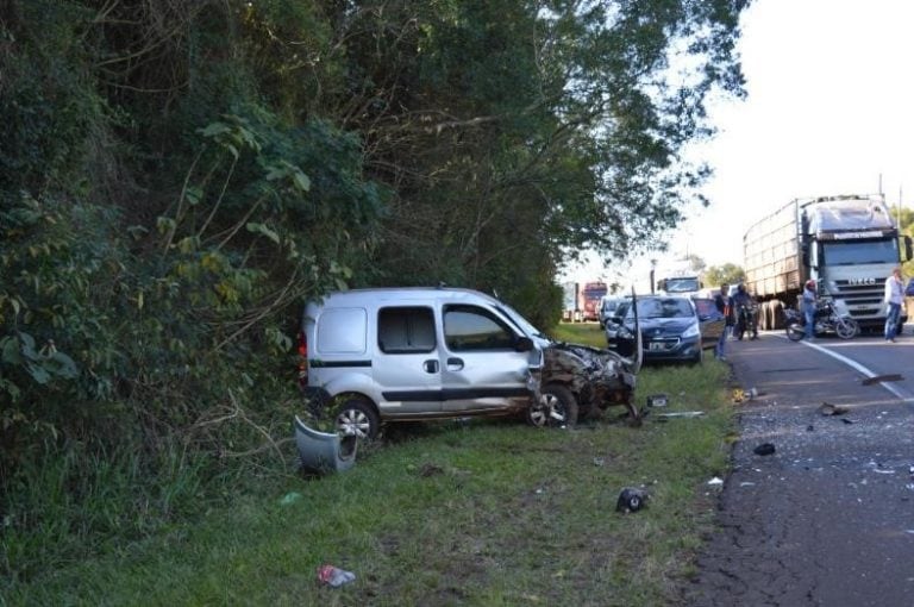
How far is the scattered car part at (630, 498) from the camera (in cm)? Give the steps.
Endpoints: (616, 499), (648, 499)
True size ≈ 24.5 cm
Size in pixels = 648 − 616 = 32 px
Focal length ≈ 920 px
Distance = focal length × true size / size in pixels = 920 × 24.5 / 32 = 704.4 cm
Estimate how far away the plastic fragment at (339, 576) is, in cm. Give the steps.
Endpoints: (318, 570), (353, 581)
True size ≈ 22.2 cm
Size in pixels = √((353 − 318)² + (581 − 570)²) = 37 px
Distance = focal length × true size / size in pixels = 920 × 22.2 / 37 = 552.0 cm
